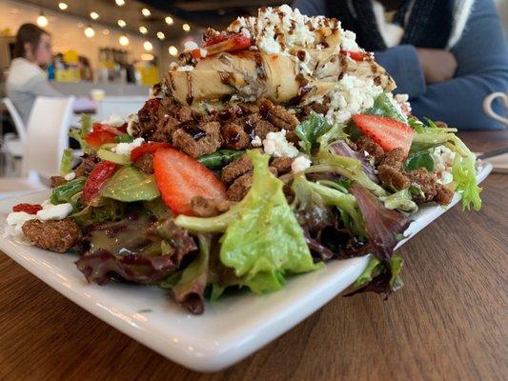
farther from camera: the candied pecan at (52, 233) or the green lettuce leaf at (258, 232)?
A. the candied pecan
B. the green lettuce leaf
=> A.
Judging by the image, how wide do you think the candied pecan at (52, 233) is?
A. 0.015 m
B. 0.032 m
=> A.
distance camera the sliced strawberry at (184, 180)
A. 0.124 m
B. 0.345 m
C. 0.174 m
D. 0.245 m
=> B.
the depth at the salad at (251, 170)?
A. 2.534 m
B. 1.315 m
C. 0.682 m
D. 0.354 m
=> D.
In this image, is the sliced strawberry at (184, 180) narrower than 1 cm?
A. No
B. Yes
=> A.
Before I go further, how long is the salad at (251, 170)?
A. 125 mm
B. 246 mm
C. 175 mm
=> B.
